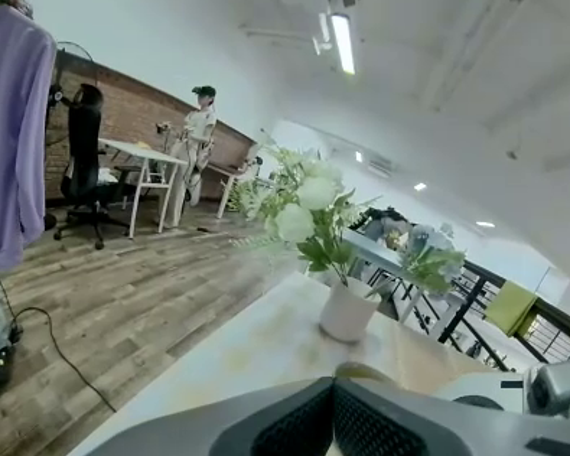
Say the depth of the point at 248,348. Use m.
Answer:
0.246 m
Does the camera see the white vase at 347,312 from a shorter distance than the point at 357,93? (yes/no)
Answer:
yes
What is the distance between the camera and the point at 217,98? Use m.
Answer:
3.009 m
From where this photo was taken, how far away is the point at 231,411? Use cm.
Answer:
6.3 cm
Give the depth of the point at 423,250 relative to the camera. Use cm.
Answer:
34.1 cm
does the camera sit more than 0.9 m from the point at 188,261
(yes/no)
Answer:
yes
